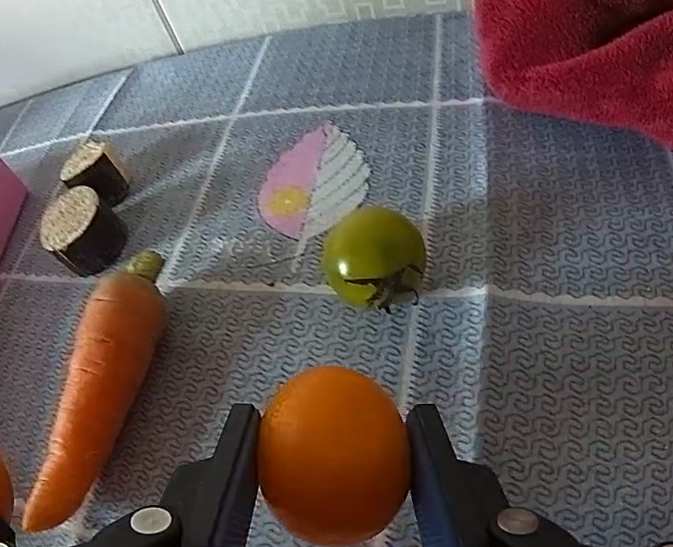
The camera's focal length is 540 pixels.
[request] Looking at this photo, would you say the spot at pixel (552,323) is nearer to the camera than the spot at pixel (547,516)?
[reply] nope
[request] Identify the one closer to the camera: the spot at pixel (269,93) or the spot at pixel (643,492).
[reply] the spot at pixel (643,492)
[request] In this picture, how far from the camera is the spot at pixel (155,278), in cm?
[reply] 19.7cm
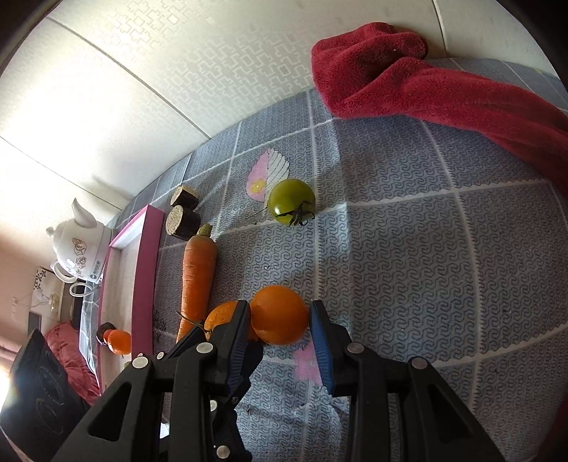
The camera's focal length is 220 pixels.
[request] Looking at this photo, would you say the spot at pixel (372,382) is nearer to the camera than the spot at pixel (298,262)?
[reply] yep
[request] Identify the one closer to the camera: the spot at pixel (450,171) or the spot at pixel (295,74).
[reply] the spot at pixel (450,171)
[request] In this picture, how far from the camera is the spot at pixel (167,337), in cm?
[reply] 19.9cm
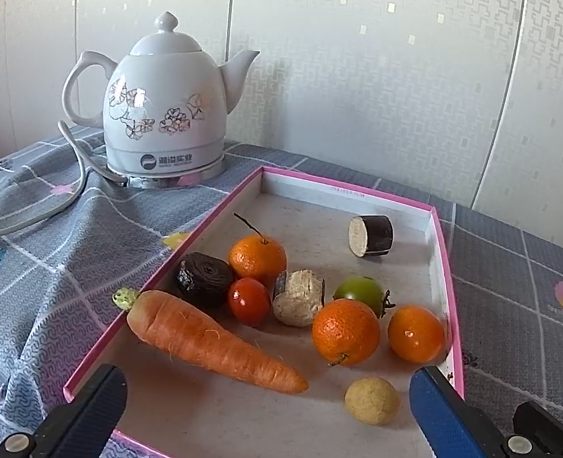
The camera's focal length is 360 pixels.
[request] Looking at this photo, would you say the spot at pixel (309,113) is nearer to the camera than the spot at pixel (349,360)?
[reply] nope
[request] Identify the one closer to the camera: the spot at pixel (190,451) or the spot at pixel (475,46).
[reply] the spot at pixel (190,451)
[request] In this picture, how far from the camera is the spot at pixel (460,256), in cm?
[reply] 32.4cm
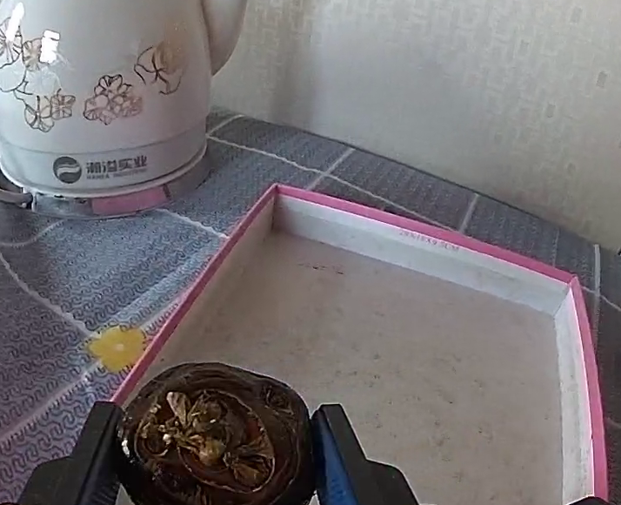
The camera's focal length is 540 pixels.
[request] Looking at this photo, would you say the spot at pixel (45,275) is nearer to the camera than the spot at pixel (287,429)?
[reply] nope
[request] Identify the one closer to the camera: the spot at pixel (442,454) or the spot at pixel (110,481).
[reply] the spot at pixel (110,481)
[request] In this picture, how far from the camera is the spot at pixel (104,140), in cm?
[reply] 28.2cm
